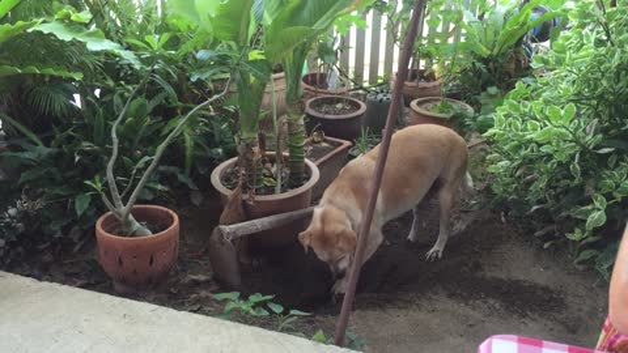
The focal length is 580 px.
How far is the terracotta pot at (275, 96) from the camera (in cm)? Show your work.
Opposite edges: (279, 72), (278, 116)
Actual span ≈ 38.0 cm
Span in the image = √((279 − 278)² + (116 − 72)²) = 44 px
Distance = focal length × actual span / span in the image = 580 × 38.0 / 44 = 500.9 cm
